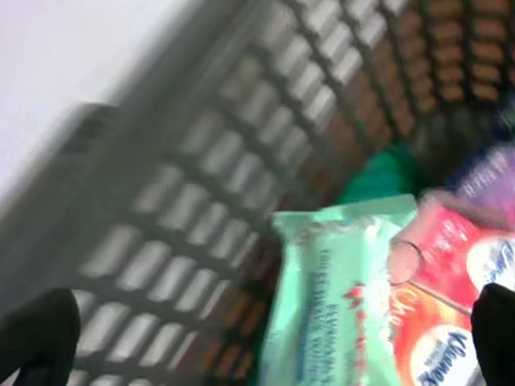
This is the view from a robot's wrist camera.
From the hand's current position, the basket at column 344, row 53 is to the right.
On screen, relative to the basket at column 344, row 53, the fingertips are lower.
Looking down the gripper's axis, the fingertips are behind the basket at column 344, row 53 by 210 millimetres.
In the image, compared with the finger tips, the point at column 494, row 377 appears lower.
